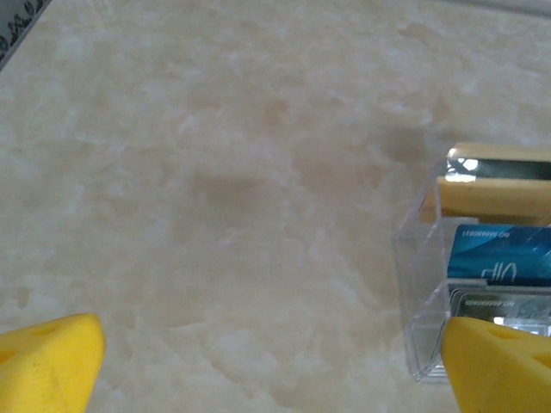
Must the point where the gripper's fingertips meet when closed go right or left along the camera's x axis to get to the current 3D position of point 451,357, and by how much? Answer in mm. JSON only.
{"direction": "right", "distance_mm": 48}

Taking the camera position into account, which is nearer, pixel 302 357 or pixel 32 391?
pixel 32 391

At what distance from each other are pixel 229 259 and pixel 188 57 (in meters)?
0.20

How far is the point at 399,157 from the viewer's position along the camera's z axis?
0.890 ft

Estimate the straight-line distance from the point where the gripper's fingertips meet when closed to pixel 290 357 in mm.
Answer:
125

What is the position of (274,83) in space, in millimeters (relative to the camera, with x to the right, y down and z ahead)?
(4, -111, 298)

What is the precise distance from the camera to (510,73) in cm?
31.8

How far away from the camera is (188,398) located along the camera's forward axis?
19.3 centimetres

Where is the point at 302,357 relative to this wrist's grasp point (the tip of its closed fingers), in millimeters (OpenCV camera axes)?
(19, 56, 112)

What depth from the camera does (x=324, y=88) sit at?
0.981 feet

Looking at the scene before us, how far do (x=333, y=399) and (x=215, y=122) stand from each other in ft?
0.71

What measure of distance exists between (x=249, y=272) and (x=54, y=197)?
15.1cm

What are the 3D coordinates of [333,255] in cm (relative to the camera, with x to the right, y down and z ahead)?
(4.4, 3.2, 23.4)

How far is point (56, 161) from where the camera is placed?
255mm

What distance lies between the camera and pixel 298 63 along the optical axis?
12.23 inches

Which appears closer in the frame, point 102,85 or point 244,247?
point 244,247

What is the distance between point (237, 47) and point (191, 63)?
4.6cm

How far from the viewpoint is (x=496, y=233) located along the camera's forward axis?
18.7cm

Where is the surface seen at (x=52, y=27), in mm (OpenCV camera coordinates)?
(-205, -172, 317)

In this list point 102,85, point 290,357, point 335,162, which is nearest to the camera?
point 290,357

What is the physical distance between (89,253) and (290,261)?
0.14 metres

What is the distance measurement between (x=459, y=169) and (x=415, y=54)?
187 mm

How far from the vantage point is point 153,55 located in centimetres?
30.7

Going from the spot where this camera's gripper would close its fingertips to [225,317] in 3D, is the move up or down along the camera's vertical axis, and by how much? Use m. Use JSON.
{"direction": "down", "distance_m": 0.034}

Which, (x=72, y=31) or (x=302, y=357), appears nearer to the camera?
(x=302, y=357)

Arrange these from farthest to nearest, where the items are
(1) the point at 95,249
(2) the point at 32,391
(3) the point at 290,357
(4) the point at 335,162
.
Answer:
1. (4) the point at 335,162
2. (1) the point at 95,249
3. (3) the point at 290,357
4. (2) the point at 32,391

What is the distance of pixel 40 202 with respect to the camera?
0.24 m
